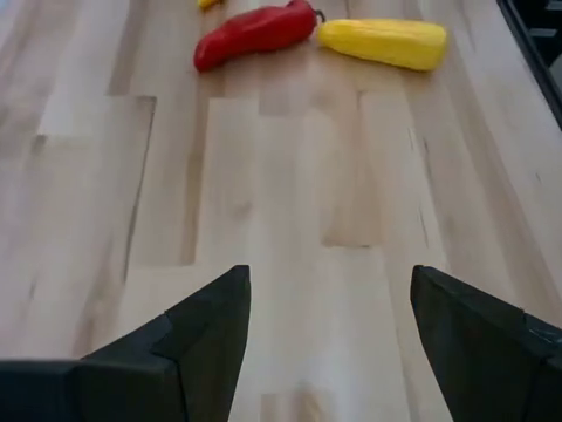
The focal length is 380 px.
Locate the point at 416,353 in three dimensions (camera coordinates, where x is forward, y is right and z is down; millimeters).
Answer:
(235, 86, 90)

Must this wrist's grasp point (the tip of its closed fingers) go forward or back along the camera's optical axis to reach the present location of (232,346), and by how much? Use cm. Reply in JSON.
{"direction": "back", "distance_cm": 2.2}

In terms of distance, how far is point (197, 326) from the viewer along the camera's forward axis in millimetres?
70

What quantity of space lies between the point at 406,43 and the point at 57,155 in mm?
310

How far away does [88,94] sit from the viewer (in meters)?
0.330

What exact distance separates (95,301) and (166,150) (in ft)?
0.409

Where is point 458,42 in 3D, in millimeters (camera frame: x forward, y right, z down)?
(393, 188, -178)

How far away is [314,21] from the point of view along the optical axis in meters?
0.363

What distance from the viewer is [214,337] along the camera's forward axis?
0.075 meters

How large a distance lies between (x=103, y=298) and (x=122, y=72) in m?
0.208

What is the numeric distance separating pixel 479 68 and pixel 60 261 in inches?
16.00

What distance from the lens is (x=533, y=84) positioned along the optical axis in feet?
1.200

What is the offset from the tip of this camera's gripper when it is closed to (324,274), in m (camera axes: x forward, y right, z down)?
(0.150, 0.015, 0.024)

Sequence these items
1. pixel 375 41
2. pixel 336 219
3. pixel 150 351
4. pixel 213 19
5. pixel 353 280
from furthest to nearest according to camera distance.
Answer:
pixel 213 19
pixel 375 41
pixel 336 219
pixel 353 280
pixel 150 351

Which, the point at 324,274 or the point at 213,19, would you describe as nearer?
the point at 324,274

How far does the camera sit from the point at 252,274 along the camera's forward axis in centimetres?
25.7

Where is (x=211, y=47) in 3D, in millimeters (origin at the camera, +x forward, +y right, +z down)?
(338, -61, -144)

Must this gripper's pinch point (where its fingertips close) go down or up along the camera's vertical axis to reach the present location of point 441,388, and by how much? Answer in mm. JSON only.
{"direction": "down", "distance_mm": 22}

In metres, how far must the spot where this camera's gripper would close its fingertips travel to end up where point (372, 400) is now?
0.151

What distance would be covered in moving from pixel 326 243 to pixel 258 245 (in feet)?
0.159

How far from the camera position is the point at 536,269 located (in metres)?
0.266

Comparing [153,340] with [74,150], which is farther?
[74,150]

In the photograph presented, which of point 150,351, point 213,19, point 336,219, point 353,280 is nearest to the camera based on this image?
point 150,351

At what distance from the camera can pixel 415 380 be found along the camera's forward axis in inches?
8.93

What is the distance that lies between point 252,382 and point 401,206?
0.164 metres

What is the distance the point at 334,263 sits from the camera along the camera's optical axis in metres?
0.263

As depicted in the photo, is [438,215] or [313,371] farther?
[438,215]
